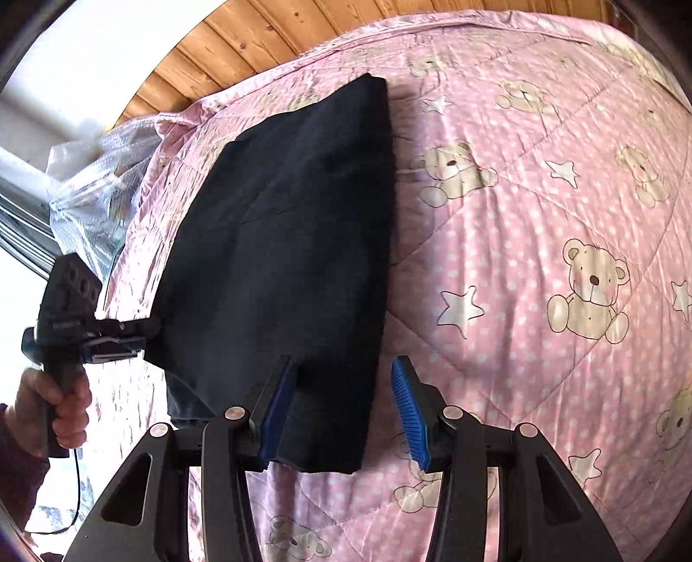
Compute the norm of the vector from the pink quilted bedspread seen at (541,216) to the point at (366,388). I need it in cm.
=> 16 centimetres.
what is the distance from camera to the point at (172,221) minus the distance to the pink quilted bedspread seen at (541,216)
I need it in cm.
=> 25 centimetres.
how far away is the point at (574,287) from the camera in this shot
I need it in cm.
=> 11 centimetres.
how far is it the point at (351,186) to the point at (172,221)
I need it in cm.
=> 37 centimetres.
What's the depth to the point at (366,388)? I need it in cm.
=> 14 centimetres.
